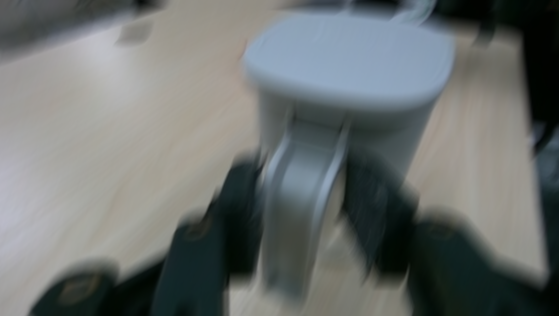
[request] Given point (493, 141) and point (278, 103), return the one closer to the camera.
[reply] point (278, 103)
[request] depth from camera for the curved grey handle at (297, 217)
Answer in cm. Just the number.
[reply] 9.2
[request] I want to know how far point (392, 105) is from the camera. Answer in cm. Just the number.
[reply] 9.7
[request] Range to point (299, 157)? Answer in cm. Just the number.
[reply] 9.9
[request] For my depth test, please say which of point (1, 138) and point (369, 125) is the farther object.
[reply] point (1, 138)
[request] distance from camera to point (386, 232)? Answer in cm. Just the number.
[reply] 7.3
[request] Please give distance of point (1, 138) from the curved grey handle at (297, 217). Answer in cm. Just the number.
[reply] 29.8
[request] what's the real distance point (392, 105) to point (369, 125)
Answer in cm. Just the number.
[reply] 1.3
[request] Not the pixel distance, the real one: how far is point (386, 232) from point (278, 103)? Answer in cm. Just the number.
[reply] 5.2
